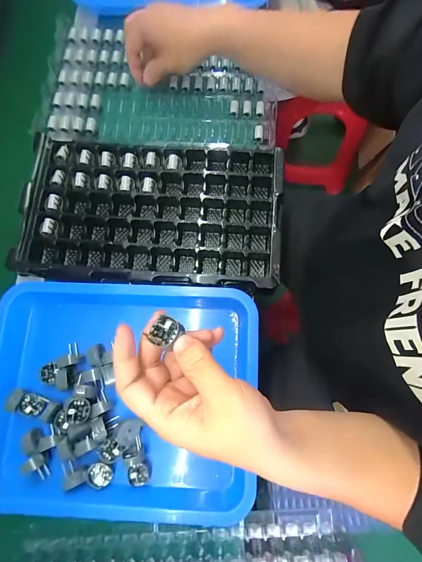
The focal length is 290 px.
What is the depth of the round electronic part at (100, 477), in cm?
34.4
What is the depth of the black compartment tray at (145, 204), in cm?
41.4
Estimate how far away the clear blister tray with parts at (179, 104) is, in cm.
46.7
